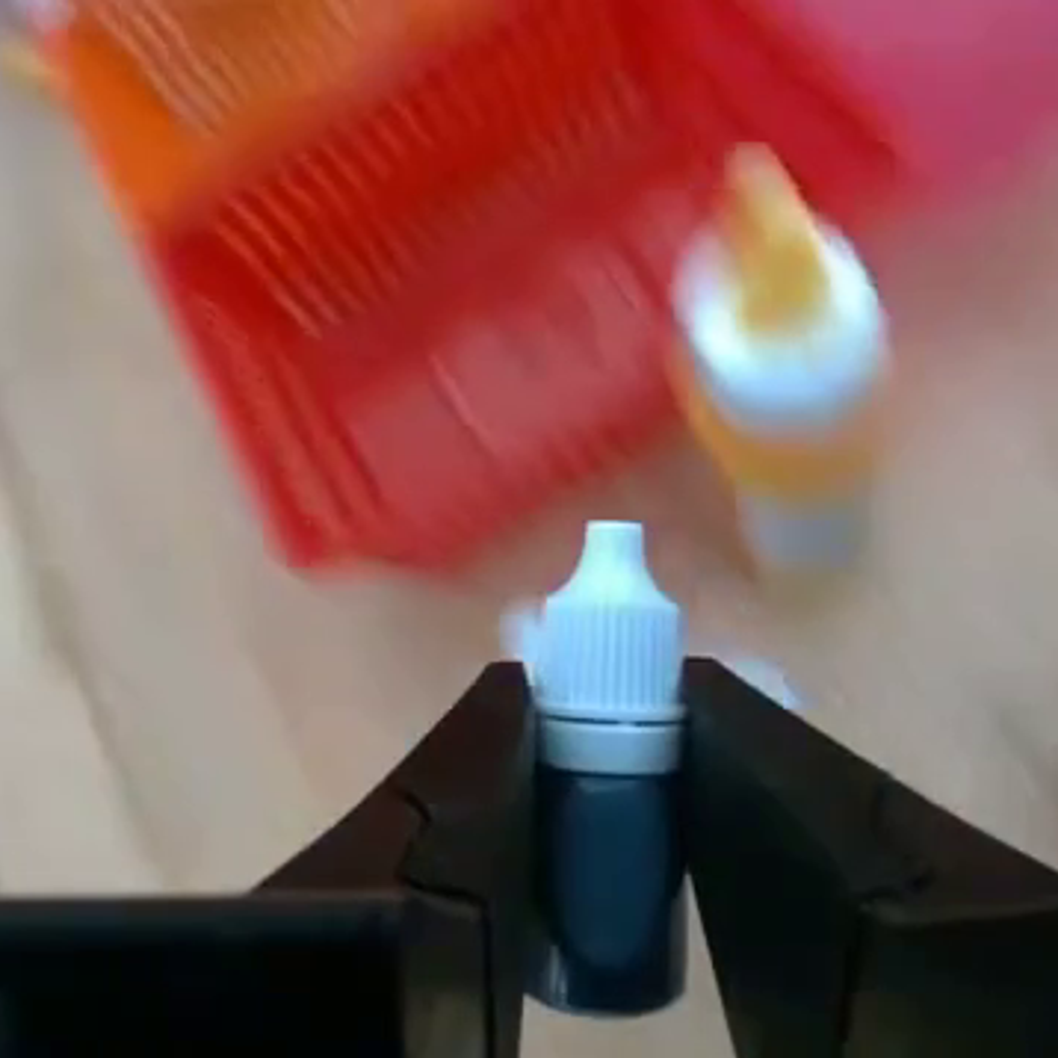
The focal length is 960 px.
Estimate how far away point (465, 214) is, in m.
0.275
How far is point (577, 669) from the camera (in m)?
0.099
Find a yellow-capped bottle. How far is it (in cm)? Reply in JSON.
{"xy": [778, 299], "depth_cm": 13.9}
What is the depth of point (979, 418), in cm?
22.4
